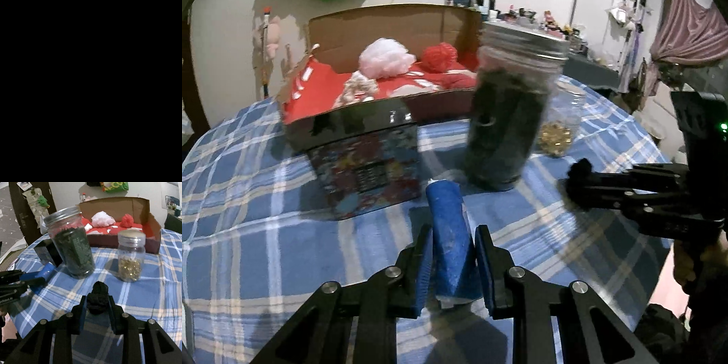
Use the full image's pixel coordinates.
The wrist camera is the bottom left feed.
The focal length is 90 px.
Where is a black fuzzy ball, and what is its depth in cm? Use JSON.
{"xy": [98, 300], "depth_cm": 10.8}
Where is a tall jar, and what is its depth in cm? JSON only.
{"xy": [73, 247], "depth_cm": 12.4}
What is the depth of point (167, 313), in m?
0.09
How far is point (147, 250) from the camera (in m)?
0.19
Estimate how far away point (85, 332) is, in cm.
10.3
